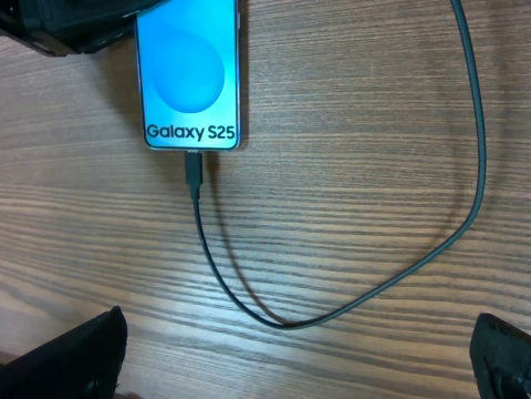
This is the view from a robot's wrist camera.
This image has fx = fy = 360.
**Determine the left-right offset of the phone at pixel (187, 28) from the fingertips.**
7.3 cm left.

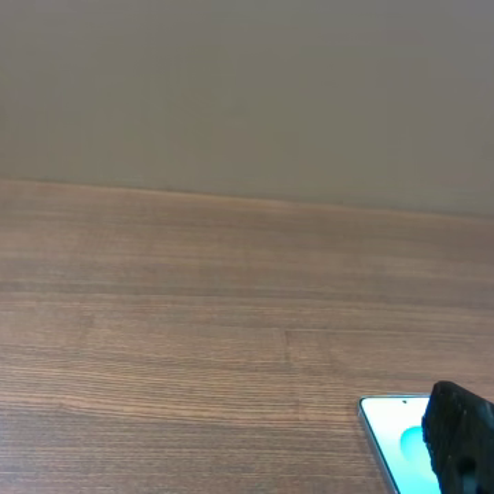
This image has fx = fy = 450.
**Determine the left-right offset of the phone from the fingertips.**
13.0 cm right.

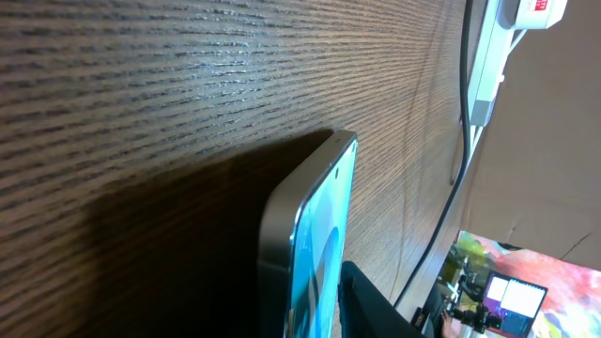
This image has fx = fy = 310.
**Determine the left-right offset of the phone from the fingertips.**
0.2 cm right.

